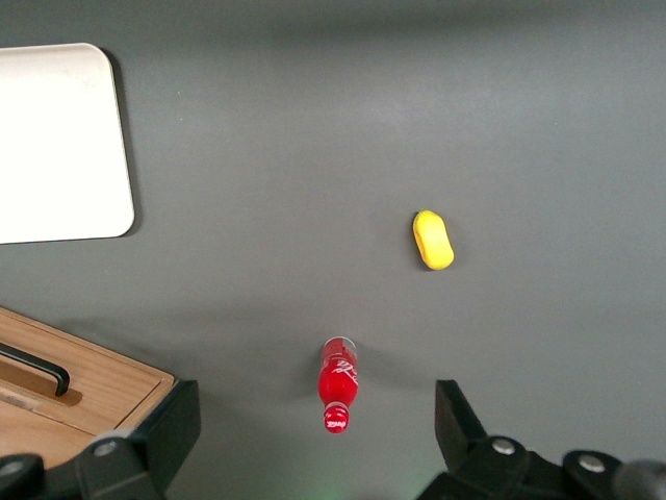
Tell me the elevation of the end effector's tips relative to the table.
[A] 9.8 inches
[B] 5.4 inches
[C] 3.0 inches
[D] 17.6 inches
[D] 17.6 inches
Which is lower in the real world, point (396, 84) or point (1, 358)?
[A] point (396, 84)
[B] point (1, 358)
[A] point (396, 84)
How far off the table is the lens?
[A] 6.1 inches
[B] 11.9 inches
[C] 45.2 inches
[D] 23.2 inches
[D] 23.2 inches
